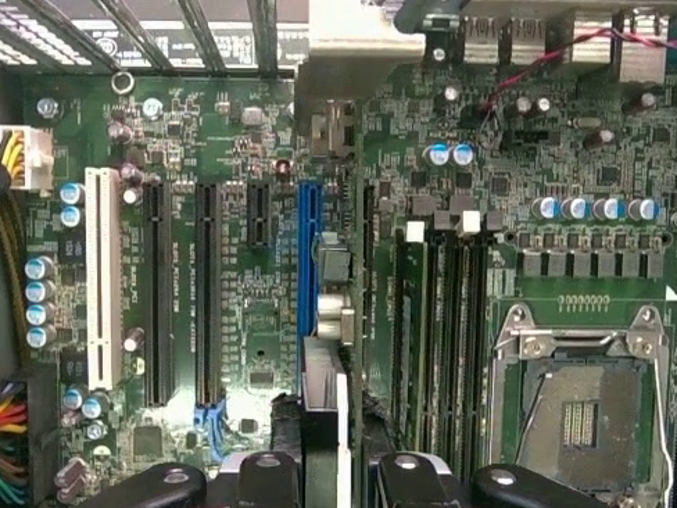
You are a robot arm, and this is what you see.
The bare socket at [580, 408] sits 24.0 centimeters from the camera.
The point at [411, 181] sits 22.5 centimeters from the camera.
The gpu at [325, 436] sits 13.0 centimeters from the camera.
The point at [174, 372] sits 22.0 centimeters from the camera.
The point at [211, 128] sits 21.5 centimeters from the camera.
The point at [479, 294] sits 22.8 centimeters from the camera.
